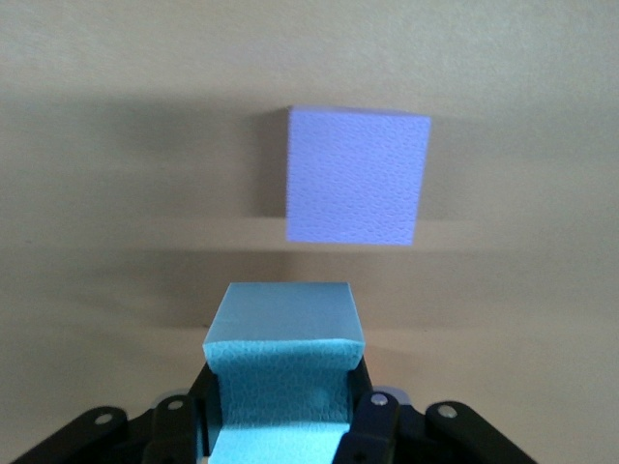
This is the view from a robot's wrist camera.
Q1. Locate a blue block with one point.
A1. (282, 359)

Q2. How far is the spot at (88, 120) away from the spot at (265, 188) in centimetres? Reply in plain English.
A2. They're about 10.7 cm apart.

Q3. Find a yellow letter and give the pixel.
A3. I'd need a view that shows the yellow letter, and this one doesn't.

Q4. I'd like the distance from the camera to the purple block. Use centimetres. Reply in plain English.
A4. Roughly 16.1 cm.

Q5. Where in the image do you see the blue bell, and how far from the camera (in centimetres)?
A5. The camera can't see the blue bell from here.

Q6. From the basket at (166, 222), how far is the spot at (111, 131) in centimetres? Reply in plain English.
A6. I can't find the basket in this picture.

